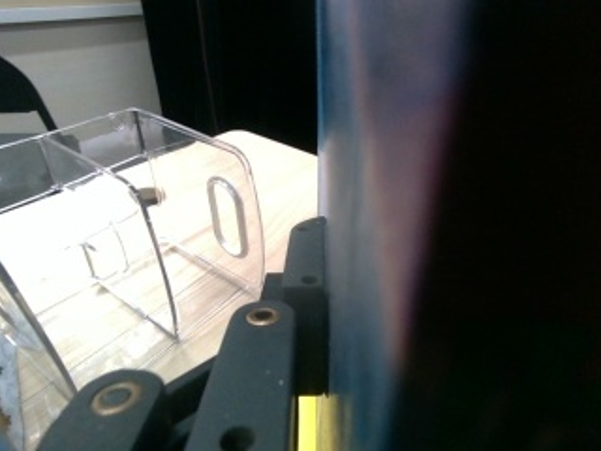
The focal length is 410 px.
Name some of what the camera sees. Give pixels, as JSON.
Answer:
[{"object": "cover", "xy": [485, 233]}, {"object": "clear plastic book holder", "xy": [109, 217]}]

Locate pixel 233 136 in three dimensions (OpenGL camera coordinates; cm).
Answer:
(-11.4, 15.4, -70.7)

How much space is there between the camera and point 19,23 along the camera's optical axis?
1251 millimetres

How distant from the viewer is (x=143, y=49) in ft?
5.039

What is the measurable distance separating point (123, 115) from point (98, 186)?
3.74 inches

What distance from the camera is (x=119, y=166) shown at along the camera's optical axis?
0.375 meters

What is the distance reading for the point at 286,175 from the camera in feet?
1.951

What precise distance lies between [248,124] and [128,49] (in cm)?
50.7

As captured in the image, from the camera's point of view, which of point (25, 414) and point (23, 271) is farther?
point (23, 271)

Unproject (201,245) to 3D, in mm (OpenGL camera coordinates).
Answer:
(-97, -19, -406)

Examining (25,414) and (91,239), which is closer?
(25,414)

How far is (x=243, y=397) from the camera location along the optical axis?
0.057 m

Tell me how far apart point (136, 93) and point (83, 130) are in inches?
55.19

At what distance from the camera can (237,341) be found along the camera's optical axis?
0.068 m

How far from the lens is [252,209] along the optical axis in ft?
1.049

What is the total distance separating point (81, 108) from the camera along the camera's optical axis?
1471 millimetres

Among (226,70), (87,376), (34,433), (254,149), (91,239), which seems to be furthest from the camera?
(226,70)

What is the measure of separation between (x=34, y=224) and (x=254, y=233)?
0.577 ft
